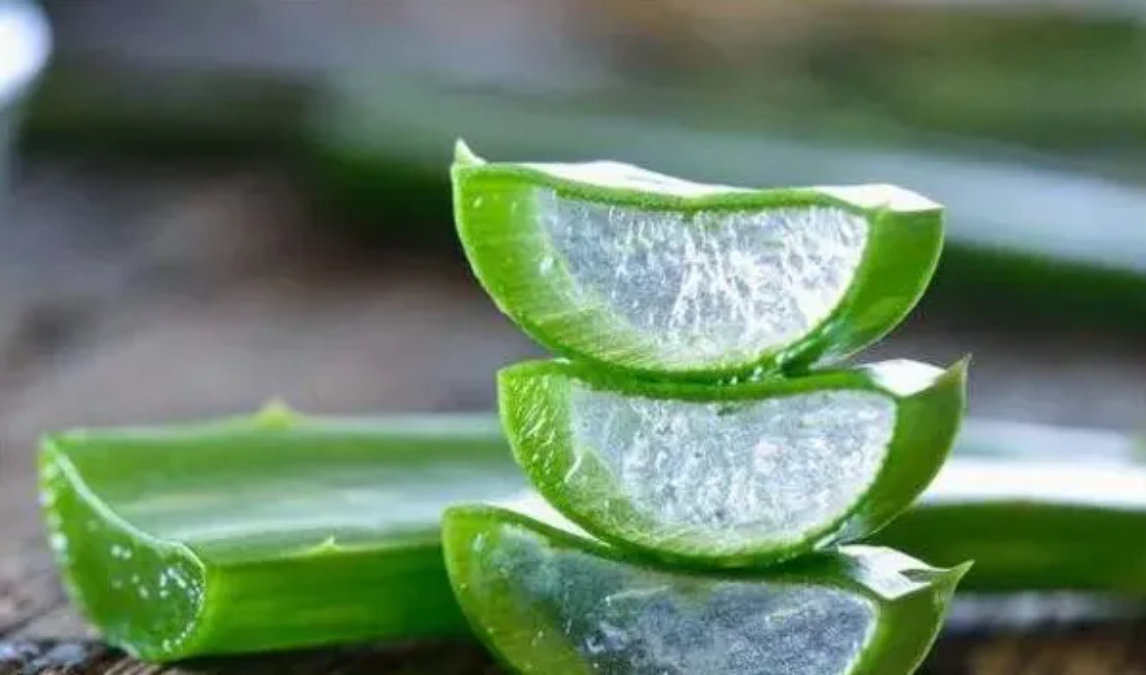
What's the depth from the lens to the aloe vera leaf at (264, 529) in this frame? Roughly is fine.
43 cm
